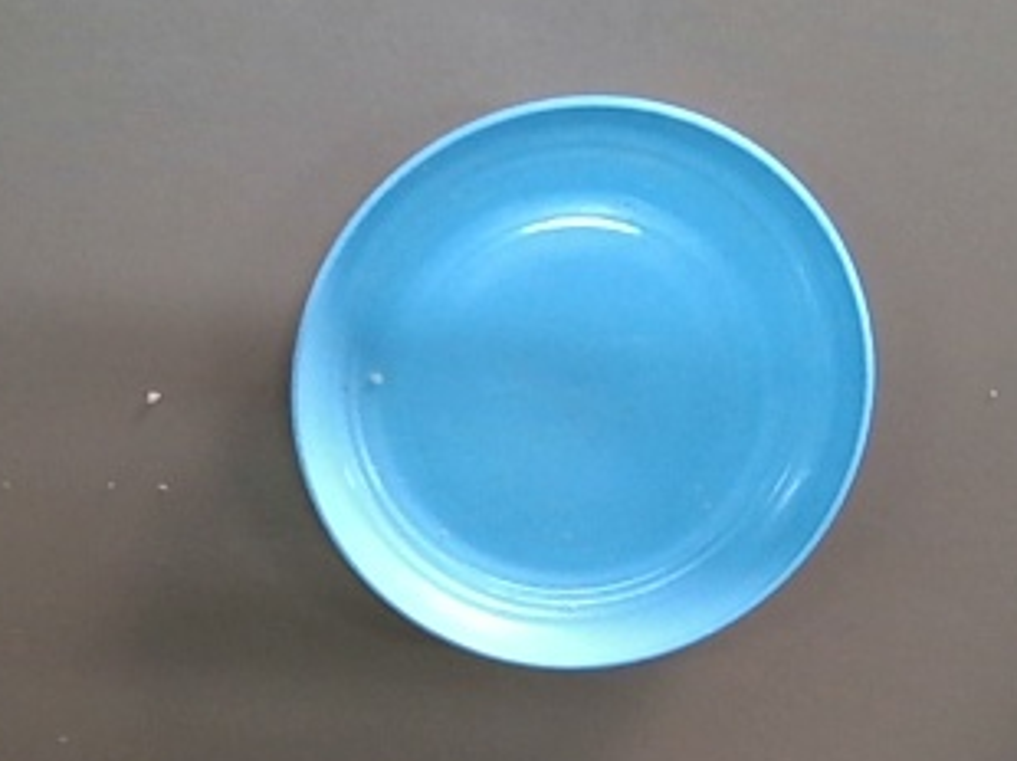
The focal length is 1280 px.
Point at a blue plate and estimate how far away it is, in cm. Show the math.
Pixel: (585, 362)
Edges: (293, 383), (871, 383)
Size in the image = 871 - 293 = 578 px
True size ≈ 19.7 cm
Distance from the camera = focal length · true size / size in the image = 1280 · 19.7 / 578 = 43.6 cm
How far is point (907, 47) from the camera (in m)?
0.42
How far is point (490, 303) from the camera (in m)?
0.44
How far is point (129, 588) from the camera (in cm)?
48.2
